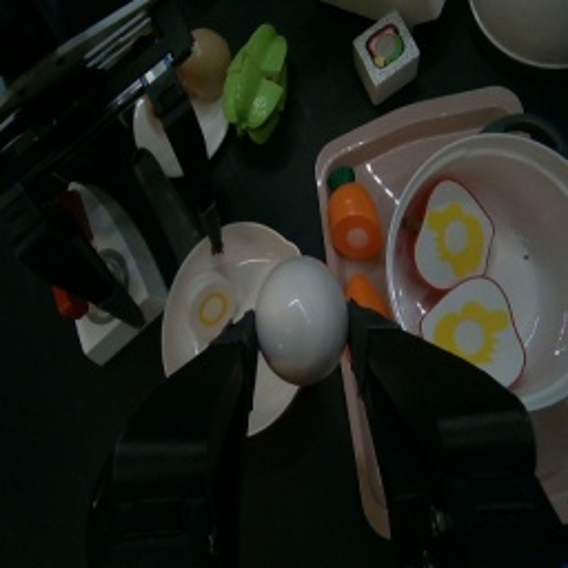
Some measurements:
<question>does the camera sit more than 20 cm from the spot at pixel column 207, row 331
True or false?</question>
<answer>true</answer>
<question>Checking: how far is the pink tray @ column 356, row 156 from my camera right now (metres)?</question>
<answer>Roughly 0.275 m from the viewpoint.</answer>
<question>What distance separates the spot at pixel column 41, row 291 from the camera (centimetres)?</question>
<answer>Approximately 34.5 cm.</answer>
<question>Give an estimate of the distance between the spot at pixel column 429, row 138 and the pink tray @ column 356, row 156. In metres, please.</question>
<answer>Close to 0.057 m.</answer>
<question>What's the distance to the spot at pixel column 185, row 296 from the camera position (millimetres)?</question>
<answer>Somewhere near 265 mm.</answer>
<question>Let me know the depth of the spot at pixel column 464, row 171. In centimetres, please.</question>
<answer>Around 21.9 cm.</answer>
